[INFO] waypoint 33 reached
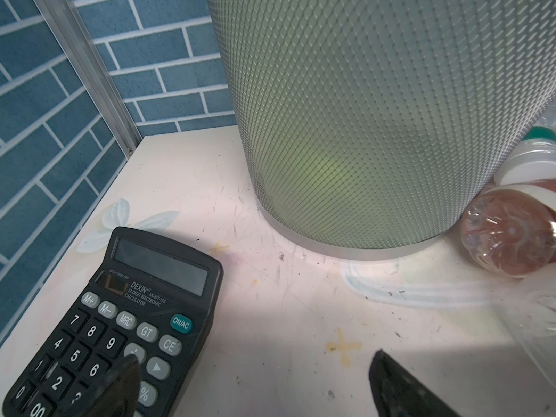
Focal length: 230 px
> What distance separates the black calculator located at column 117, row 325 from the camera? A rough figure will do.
It's 159 mm away.
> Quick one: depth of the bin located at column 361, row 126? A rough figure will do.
It's about 131 mm away.
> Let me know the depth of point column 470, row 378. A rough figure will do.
Its depth is about 150 mm.
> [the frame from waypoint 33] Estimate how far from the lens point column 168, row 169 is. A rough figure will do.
337 mm.
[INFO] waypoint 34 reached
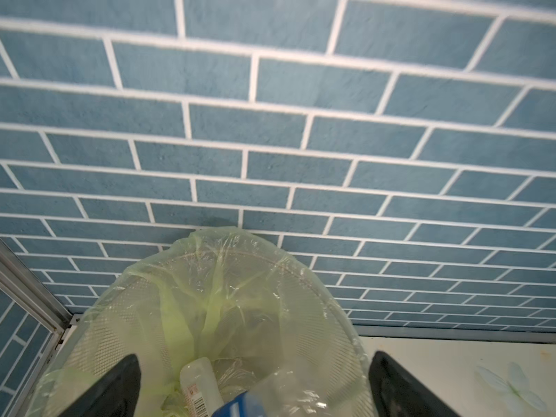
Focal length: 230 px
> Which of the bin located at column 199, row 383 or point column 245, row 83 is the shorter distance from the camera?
point column 245, row 83
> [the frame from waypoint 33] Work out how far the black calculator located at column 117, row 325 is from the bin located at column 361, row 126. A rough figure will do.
Around 207 mm, point to point.
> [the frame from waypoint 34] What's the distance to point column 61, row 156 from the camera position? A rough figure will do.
I'd estimate 248 mm.
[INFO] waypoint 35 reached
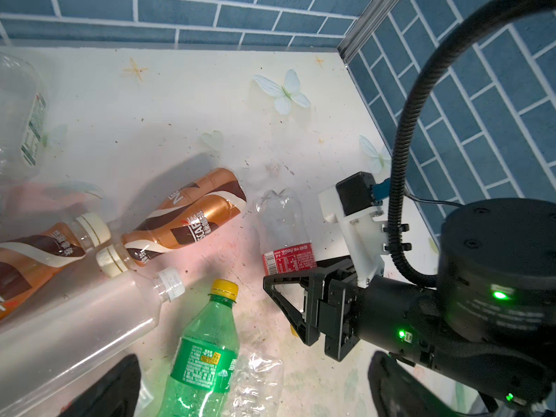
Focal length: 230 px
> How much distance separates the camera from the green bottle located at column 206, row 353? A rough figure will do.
That's 198 mm.
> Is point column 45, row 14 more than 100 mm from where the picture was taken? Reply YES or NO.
YES
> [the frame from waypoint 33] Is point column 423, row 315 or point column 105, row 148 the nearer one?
Should be point column 423, row 315.
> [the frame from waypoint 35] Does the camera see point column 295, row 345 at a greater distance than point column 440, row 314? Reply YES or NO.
YES
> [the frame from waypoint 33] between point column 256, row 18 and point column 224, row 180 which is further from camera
Probably point column 224, row 180.
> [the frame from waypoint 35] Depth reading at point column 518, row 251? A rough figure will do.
Approximately 121 mm.
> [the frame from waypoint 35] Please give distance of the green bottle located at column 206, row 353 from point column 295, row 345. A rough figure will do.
~148 mm
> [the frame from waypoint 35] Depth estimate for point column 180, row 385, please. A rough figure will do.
It's 187 mm away.
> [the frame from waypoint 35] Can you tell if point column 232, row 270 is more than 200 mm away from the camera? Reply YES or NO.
YES
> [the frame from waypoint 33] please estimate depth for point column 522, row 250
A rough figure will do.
About 164 mm from the camera.
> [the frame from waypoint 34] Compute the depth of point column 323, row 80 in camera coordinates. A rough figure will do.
230 mm, roughly.
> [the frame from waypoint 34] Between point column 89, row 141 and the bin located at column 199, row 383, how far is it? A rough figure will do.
My estimate is 336 mm.
